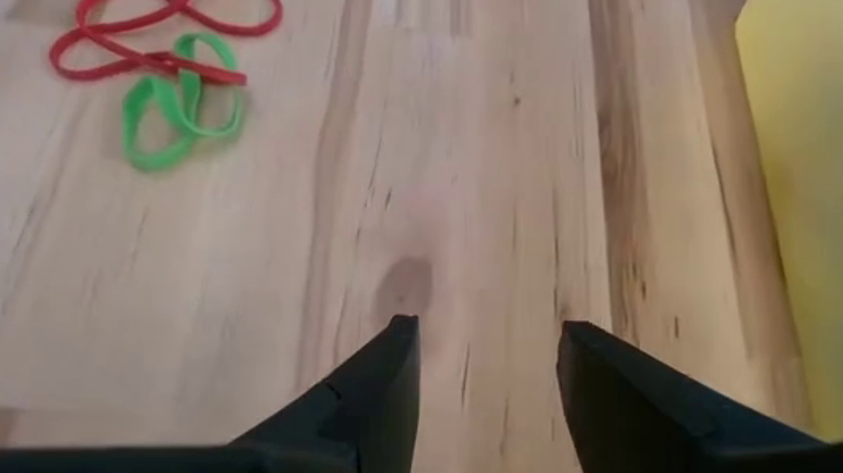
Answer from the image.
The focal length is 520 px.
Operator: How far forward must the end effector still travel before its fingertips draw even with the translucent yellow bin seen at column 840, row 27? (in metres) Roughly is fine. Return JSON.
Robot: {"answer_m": 0.07}
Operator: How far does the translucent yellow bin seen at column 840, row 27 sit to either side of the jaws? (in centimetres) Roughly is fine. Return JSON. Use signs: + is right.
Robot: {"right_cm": 11}
